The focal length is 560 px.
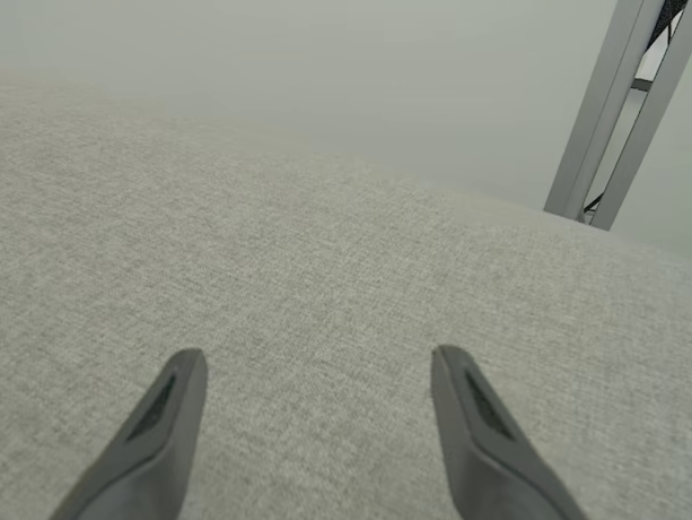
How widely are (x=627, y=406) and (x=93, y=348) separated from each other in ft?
0.51

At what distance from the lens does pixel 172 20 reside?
66.9 centimetres

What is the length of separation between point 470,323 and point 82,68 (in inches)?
28.59

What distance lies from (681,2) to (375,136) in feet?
0.94

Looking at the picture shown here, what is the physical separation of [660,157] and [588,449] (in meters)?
0.46

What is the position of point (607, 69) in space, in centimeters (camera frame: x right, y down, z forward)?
(23.0, -16.6, 52.0)

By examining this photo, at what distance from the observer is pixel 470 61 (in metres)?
0.56

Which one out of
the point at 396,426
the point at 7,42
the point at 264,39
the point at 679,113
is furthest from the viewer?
the point at 7,42

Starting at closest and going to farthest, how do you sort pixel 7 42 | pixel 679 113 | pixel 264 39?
pixel 679 113 < pixel 264 39 < pixel 7 42

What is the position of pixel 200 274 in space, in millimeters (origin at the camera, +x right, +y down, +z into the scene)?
(-52, 5, 196)

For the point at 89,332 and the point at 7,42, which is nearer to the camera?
the point at 89,332

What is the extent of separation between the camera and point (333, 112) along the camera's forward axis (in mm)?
627

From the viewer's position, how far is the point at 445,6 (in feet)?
1.81

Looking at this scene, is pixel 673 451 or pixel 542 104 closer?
pixel 673 451

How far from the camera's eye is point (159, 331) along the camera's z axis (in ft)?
0.54

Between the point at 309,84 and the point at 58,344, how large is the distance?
1.711ft

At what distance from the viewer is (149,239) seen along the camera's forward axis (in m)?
0.21

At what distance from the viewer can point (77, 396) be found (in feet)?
0.44

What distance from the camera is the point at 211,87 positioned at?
676 mm

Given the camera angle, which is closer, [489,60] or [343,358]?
[343,358]

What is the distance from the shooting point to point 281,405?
14.2 centimetres

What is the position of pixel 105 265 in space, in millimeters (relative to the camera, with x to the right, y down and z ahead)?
(-84, 2, 192)

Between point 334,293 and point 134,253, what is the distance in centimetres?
7.5
